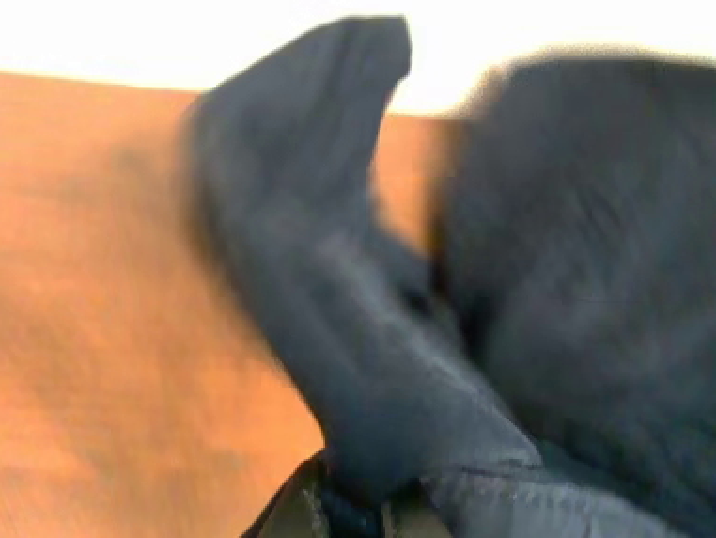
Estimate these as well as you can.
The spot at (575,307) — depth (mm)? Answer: Roughly 270 mm.
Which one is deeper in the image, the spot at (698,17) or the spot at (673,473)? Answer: The spot at (698,17).
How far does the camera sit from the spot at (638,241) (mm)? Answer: Roughly 285 mm.
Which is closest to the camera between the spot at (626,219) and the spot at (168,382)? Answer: The spot at (626,219).
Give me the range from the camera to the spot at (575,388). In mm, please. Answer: Roughly 258 mm.
